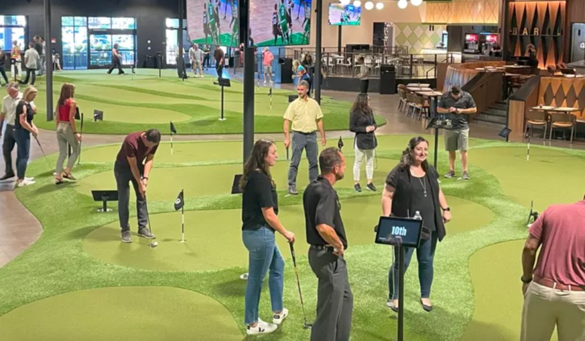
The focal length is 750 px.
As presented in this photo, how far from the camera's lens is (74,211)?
10234mm

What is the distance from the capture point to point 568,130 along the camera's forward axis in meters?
18.2

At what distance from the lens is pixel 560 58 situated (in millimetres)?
25594

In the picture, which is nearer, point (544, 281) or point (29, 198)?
point (544, 281)

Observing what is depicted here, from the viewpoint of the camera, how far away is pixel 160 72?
33969 mm

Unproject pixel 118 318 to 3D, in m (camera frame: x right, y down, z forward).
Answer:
(-1.49, 1.28, 6.44)

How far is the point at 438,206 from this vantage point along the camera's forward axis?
6.44m

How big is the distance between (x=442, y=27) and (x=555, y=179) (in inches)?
1204

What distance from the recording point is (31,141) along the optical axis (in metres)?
16.4

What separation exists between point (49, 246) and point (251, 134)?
130 inches

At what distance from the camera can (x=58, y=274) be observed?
756 cm

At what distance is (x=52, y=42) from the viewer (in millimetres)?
37719

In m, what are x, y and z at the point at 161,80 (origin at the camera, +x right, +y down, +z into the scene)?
(-5.59, -3.84, 31.91)

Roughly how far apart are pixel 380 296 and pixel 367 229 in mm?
2522

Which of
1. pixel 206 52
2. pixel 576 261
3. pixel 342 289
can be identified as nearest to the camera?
pixel 576 261

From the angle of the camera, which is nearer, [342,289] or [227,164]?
[342,289]

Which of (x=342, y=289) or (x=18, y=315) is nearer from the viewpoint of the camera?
(x=342, y=289)

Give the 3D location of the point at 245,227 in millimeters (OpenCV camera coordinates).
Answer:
(-374, 450, 5930)

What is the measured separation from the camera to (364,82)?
23531mm

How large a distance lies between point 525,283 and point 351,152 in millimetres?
10813

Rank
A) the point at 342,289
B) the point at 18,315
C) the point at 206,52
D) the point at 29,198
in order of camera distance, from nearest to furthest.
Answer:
1. the point at 342,289
2. the point at 18,315
3. the point at 29,198
4. the point at 206,52

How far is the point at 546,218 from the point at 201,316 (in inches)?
125

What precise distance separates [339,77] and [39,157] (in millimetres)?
18543
